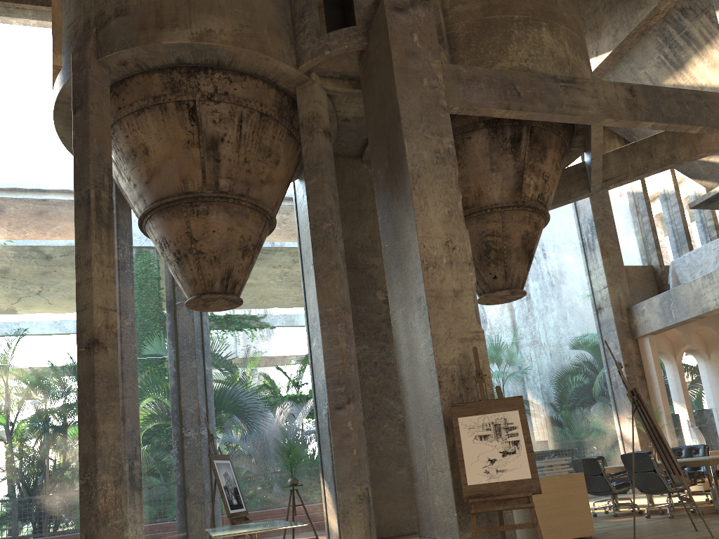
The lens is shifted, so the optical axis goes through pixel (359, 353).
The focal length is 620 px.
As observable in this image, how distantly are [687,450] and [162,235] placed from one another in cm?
880

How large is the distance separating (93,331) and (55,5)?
5.56 m

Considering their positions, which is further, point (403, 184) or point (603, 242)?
point (603, 242)

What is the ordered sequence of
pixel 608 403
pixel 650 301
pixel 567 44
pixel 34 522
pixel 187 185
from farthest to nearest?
pixel 608 403 → pixel 34 522 → pixel 650 301 → pixel 567 44 → pixel 187 185

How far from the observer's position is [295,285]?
5164cm

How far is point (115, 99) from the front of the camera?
26.7ft

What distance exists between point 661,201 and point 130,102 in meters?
51.2

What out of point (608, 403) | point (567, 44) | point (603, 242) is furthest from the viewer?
point (608, 403)

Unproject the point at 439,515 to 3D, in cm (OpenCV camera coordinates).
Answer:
(83, 170, 646)

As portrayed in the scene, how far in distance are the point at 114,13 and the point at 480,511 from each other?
7.29 m

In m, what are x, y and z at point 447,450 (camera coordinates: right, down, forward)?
(0.89, 0.99, 6.20)

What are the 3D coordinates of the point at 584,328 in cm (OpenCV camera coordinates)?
(2074, -222, 5686)

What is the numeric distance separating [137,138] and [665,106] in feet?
25.6

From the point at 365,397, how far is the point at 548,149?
16.1 ft

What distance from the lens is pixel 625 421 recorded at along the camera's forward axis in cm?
1346

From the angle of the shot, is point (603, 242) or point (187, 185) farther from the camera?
point (603, 242)

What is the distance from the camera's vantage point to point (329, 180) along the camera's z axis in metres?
8.21

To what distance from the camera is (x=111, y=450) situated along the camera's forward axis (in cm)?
668

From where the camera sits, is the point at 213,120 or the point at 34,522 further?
the point at 34,522

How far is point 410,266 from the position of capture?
6.89m

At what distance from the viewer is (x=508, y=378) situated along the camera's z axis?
50.1 m

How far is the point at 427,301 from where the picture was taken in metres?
6.52

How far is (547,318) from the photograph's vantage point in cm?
5535
